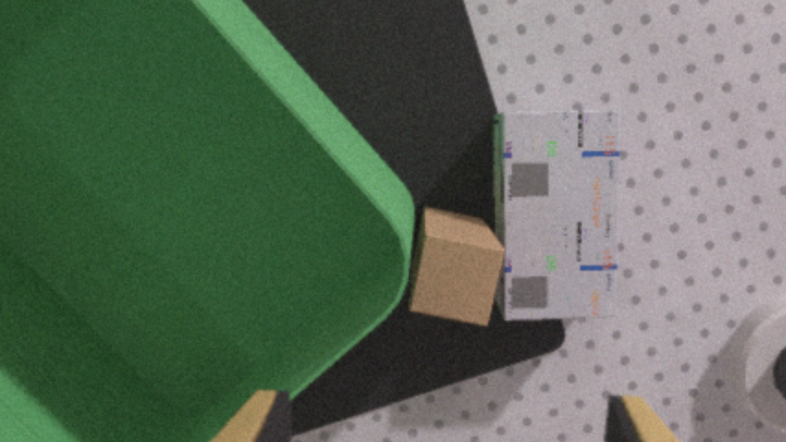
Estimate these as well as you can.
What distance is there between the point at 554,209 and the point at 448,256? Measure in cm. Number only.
10
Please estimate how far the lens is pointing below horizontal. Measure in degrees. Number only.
83
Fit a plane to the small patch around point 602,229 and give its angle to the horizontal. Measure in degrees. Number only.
0
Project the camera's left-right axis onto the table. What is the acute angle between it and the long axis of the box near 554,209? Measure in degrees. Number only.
88
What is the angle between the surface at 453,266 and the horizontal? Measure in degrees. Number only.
0
